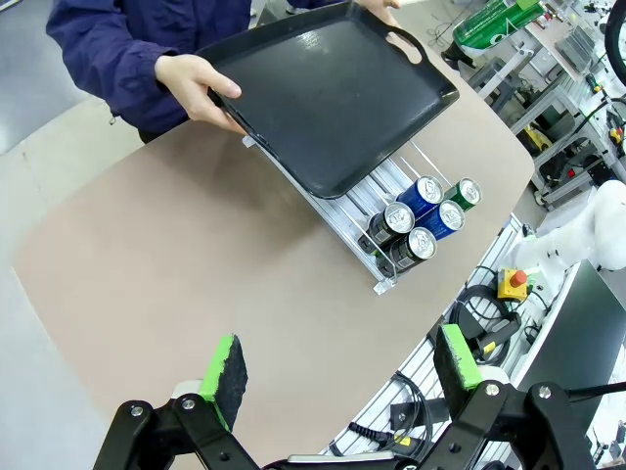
For this image, determine the depth of the spot at (139, 31).
A. 0.504 metres
B. 0.977 metres
C. 1.896 metres
D. 3.679 metres
Answer: A
What depth does the camera see the spot at (345, 128) at?
A. 0.331 metres
B. 1.300 metres
C. 0.824 metres
D. 0.522 metres
Answer: D
I'd like the distance from the camera to the spot at (564, 219).
A. 1.854 metres
B. 3.445 metres
C. 6.402 metres
Answer: A
What's the range from the camera to the spot at (28, 299)?
A. 0.164 metres
B. 0.269 metres
C. 0.439 metres
Answer: C
How long would a straight line from the spot at (39, 408) to the spot at (345, 128) be?
A. 0.676 metres
B. 1.484 metres
Answer: B
